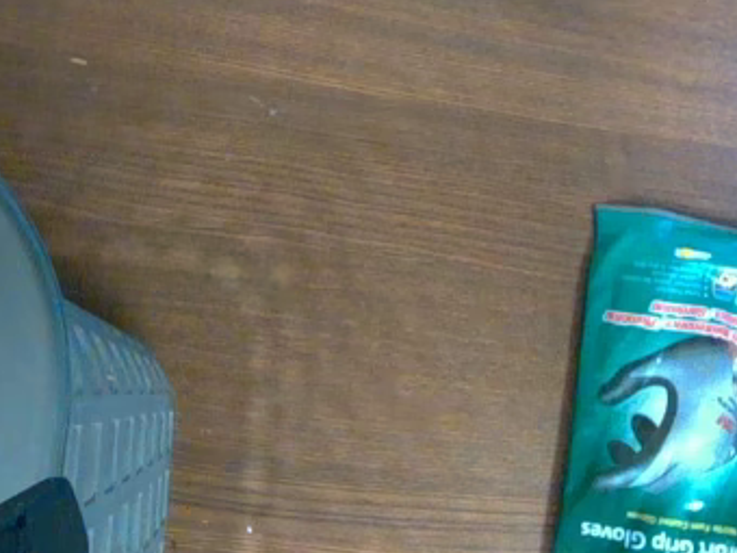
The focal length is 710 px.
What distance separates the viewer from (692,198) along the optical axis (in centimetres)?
44.9

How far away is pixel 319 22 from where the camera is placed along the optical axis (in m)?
0.469

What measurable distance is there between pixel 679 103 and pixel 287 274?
0.286 metres

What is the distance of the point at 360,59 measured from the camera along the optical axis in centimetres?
46.5

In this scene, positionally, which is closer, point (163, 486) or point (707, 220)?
point (163, 486)

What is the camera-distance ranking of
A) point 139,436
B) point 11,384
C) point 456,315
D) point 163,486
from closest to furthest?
point 11,384 < point 139,436 < point 163,486 < point 456,315

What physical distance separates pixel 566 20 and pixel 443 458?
30.2cm

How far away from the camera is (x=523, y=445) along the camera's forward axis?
1.403 ft

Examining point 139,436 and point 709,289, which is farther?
point 709,289

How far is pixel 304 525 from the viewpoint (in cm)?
42.3

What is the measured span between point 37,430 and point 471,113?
361mm

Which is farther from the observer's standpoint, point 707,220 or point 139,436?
point 707,220

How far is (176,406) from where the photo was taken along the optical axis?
43.3 centimetres

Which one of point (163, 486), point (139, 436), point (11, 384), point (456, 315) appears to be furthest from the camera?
point (456, 315)

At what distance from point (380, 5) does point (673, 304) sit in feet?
0.894

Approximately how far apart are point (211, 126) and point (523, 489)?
29.9 cm

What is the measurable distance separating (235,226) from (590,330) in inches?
9.10

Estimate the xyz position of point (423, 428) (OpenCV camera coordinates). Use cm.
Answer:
(3.4, 9.3, 43.0)

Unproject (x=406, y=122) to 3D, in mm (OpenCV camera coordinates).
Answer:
(25, -100, 459)

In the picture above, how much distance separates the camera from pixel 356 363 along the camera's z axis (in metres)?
0.437

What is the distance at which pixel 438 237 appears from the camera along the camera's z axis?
447mm

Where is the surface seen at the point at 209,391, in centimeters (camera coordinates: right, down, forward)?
(-9.5, 6.9, 43.5)

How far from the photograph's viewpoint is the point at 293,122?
45.9cm
